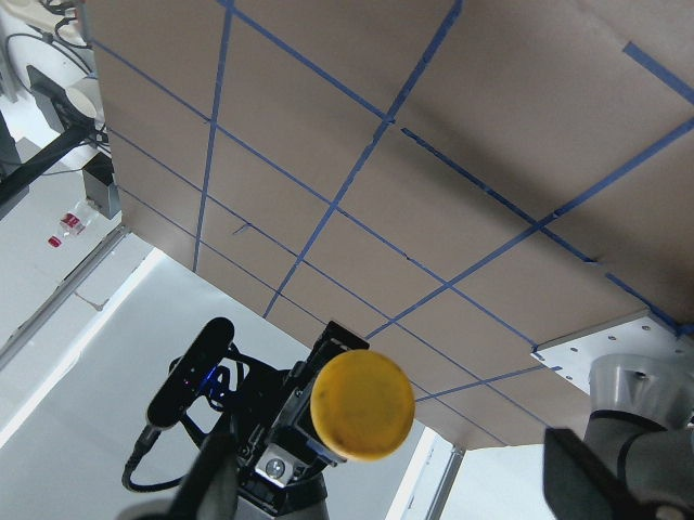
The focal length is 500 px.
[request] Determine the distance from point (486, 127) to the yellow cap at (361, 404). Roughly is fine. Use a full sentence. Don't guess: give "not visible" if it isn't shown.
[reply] The vector from point (486, 127) to the yellow cap at (361, 404) has a length of 0.47 m.
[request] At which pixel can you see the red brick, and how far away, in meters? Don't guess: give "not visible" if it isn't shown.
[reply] not visible
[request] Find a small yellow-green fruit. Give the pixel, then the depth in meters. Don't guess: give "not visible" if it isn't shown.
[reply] not visible
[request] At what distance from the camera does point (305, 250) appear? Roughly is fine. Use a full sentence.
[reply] The z-distance from the camera to point (305, 250) is 1.02 m.
